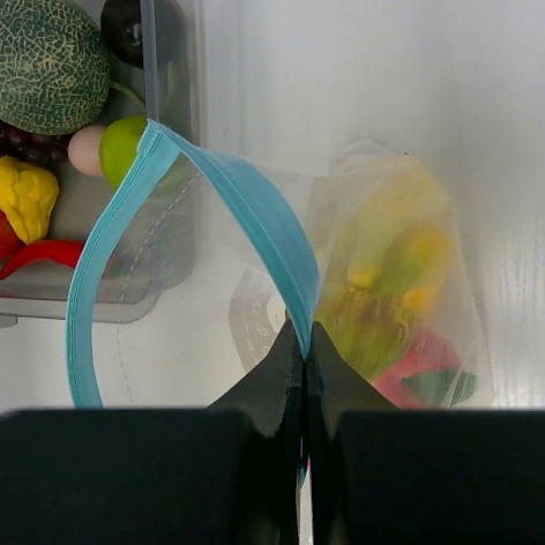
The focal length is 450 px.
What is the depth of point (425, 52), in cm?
33.9
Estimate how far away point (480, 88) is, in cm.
32.7
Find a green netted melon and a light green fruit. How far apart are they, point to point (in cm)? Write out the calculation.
Green netted melon: pixel (34, 53), depth ≈ 34.6 cm
Light green fruit: pixel (121, 137), depth ≈ 37.0 cm
Offset across the image ≈ 8.3 cm
Depth offset = 37.0 - 34.6 = 2.4 cm
Straight-line distance = √(offset across the image² + depth offset²) = √(8.3² + 2.4²) = 8.6 cm
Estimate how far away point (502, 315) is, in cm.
33.5
